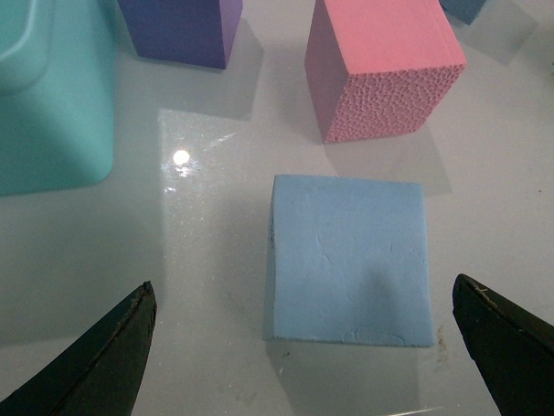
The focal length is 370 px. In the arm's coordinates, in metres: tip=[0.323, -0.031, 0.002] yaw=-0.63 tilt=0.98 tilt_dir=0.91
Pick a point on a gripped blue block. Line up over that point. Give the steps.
Gripped blue block: at (347, 278)
Where the gripper would land: (283, 295)
Offset right in the image ~ 0.022 m
Offset up in the image ~ 0.006 m
Image right, in the arm's axes = (cos(yaw), sin(yaw)) = (cos(-0.63), sin(-0.63)) = (0.808, -0.589)
Image up, in the arm's axes = (-sin(yaw), cos(yaw)) = (0.589, 0.808)
Move = offset right * image right + offset up * image up = 0.022 * (0.808, -0.589) + 0.006 * (0.589, 0.808) = (0.021, -0.008) m
Target = tip + move = (0.323, -0.031) + (0.021, -0.008) = (0.344, -0.039) m
Length of the move = sqrt(0.021**2 + (-0.008)**2) = 0.022 m
Lined up to begin with (within 0.02 m)? 0.022 >= 0.02, so no
